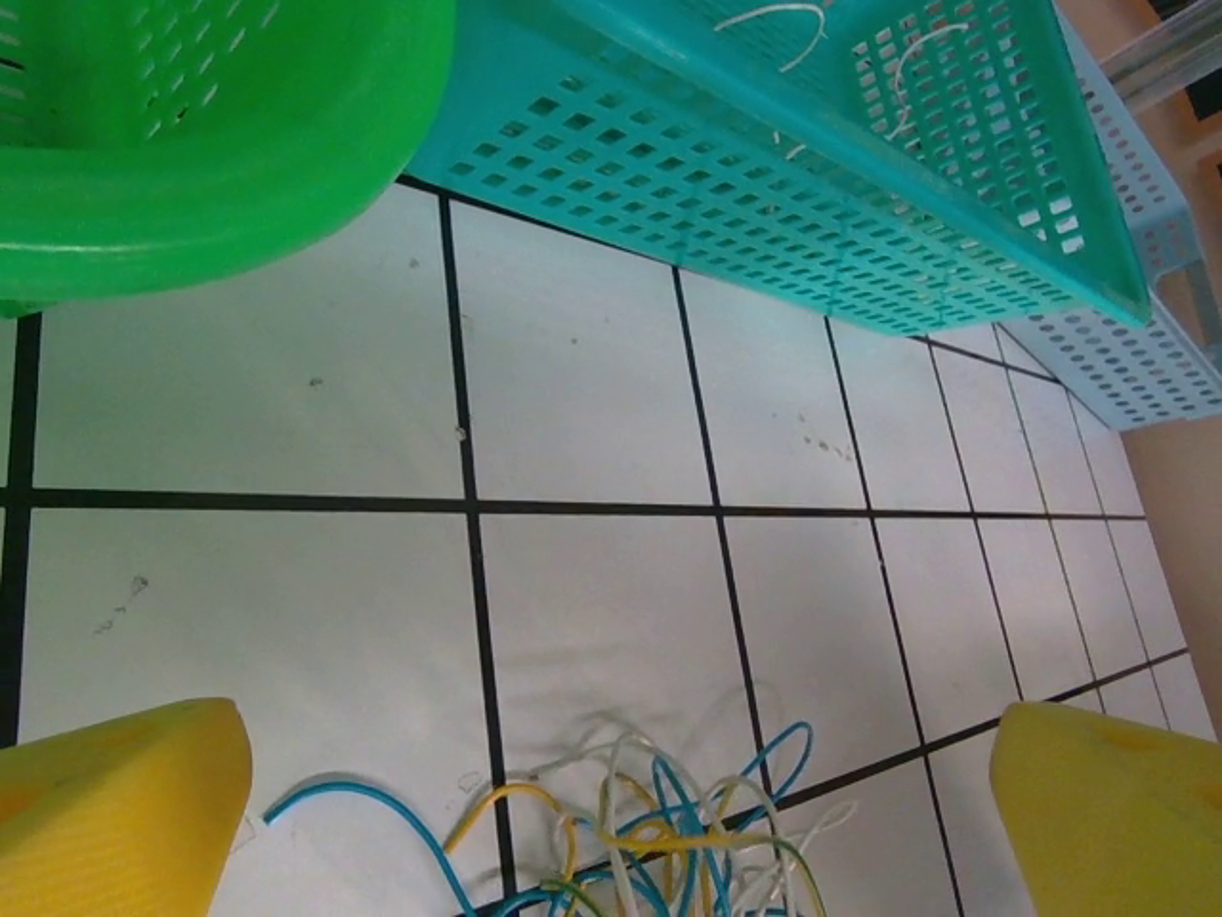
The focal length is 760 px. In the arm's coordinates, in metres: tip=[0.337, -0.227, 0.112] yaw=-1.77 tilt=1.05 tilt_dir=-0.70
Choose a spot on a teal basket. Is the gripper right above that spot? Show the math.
Teal basket: at (902, 182)
Going straight down, the gripper lands at: (319, 756)
Offset right in the image ≈ 0.088 m
Offset up in the image ≈ 0.136 m
Image right, in the arm's axes = (cos(yaw), sin(yaw)) = (cos(-1.77), sin(-1.77)) = (-0.198, -0.980)
Image up, in the arm's axes = (-sin(yaw), cos(yaw)) = (0.980, -0.198)
Move = offset right * image right + offset up * image up = 0.088 * (-0.198, -0.980) + 0.136 * (0.980, -0.198) = (0.116, -0.113) m
Target = tip + move = (0.337, -0.227) + (0.116, -0.113) = (0.453, -0.340) m
Distance to move = sqrt(0.116^2 + (-0.113)^2) = 0.162 m
Lined up (within 0.02 m)? 0.162 >= 0.02, so no
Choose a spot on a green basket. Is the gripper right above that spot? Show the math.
Green basket: at (188, 142)
Going straight down, the gripper lands at: (319, 756)
Offset right in the image ≈ -0.061 m
Offset up in the image ≈ 0.064 m
Image right, in the arm's axes = (cos(yaw), sin(yaw)) = (cos(-1.77), sin(-1.77)) = (-0.198, -0.980)
Image up, in the arm's axes = (-sin(yaw), cos(yaw)) = (0.980, -0.198)
Move = offset right * image right + offset up * image up = -0.061 * (-0.198, -0.980) + 0.064 * (0.980, -0.198) = (0.075, 0.047) m
Target = tip + move = (0.337, -0.227) + (0.075, 0.047) = (0.412, -0.180) m
Distance to move = sqrt(0.075^2 + 0.047^2) = 0.089 m
Lined up (within 0.02 m)? 0.089 >= 0.02, so no
